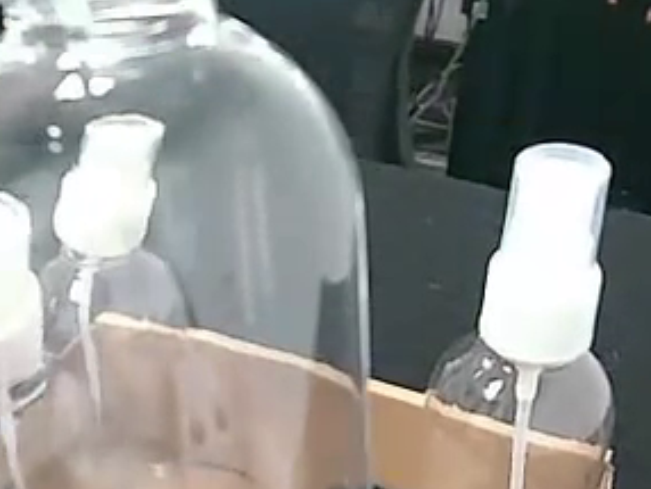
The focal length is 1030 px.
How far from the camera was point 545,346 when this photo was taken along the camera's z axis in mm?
217

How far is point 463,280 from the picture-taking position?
16.18 inches

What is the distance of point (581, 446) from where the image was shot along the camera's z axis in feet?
0.745

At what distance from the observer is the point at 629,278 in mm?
392

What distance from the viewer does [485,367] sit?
0.744 feet

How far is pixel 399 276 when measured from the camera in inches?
16.20

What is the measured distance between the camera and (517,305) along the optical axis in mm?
215

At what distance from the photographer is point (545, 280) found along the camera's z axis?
0.693ft
